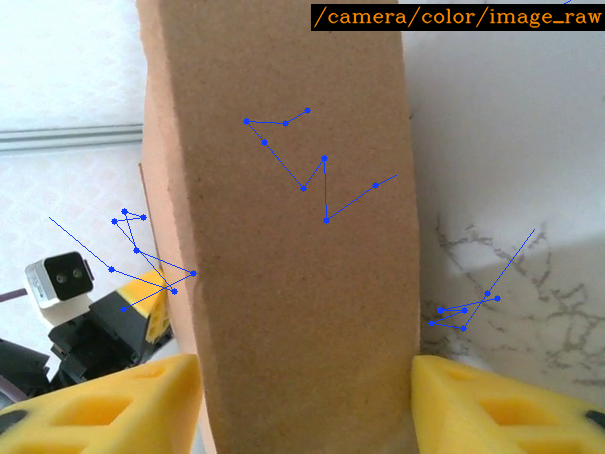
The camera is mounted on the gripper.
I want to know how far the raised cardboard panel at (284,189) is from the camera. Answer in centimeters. 7
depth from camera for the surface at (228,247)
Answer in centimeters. 7
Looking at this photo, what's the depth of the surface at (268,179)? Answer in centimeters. 7
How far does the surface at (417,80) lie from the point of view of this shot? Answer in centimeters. 10
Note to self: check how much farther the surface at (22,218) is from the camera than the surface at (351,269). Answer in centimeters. 61
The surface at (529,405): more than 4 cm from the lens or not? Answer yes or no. yes
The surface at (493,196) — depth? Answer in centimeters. 8
